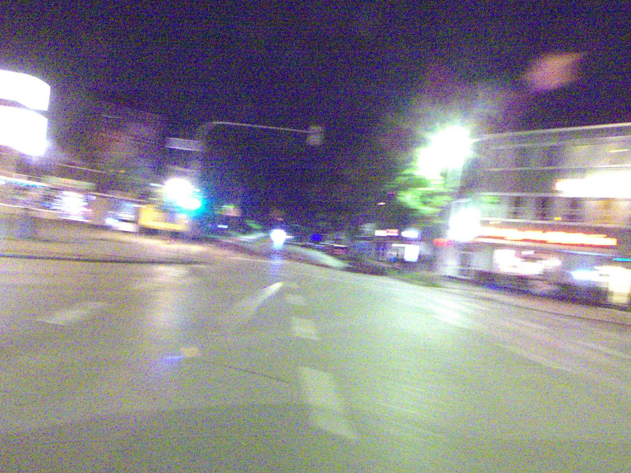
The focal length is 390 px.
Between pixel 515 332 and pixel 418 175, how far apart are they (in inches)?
583

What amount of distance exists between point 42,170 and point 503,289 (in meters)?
36.5

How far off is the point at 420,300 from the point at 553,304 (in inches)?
426

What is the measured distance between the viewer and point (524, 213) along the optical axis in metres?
24.8

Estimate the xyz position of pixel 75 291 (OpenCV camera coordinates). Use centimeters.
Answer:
(-439, 97, 720)

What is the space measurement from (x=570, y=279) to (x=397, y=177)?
12596mm

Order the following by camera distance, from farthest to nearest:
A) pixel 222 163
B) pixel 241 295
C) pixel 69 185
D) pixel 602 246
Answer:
pixel 222 163, pixel 69 185, pixel 602 246, pixel 241 295

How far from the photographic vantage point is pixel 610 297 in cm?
2445

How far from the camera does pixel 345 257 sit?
140 feet

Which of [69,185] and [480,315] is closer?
[480,315]

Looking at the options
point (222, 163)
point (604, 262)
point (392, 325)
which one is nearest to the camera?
point (392, 325)

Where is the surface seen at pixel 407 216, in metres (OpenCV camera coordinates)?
(6.23, -1.30, 26.03)

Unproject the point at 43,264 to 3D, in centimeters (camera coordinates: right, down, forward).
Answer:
(-671, 66, 977)

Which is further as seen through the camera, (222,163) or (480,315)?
(222,163)

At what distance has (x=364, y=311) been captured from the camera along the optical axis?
9743 millimetres

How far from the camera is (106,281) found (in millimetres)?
8865

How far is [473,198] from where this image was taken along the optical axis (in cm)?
2828

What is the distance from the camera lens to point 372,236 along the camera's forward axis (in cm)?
5463

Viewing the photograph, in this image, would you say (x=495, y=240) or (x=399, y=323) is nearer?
(x=399, y=323)

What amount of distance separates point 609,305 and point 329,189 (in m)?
26.1

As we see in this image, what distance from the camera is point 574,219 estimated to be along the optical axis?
27275mm

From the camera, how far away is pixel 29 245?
12.4 metres

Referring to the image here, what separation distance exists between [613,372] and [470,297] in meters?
12.0
